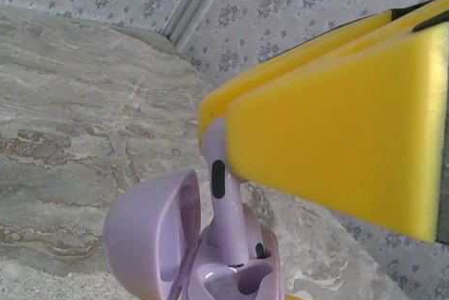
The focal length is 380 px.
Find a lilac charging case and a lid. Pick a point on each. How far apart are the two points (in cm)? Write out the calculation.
Lilac charging case: at (163, 261), depth ≈ 7.3 cm
Lid: at (152, 226), depth ≈ 6.8 cm
Gap in the image plane ≈ 0.7 cm
Depth gap = 7.3 − 6.8 = 0.5 cm
Distance = √(gap in the image plane² + depth gap²) = √(0.7² + 0.5²) = 0.9 cm
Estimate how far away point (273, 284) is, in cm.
7.7
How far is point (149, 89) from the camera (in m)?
0.550
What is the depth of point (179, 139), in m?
0.505
